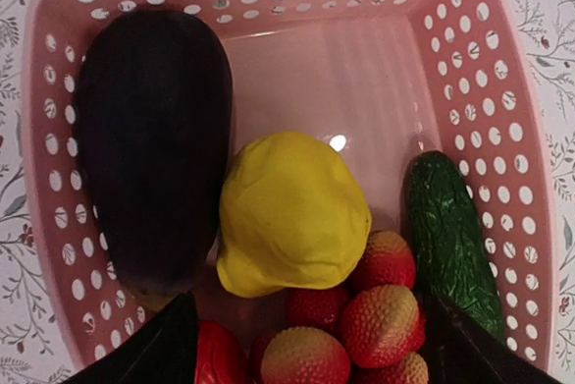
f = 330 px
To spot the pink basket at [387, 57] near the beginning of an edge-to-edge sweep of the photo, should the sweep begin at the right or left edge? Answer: Right
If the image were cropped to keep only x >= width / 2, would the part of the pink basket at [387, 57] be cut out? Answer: No
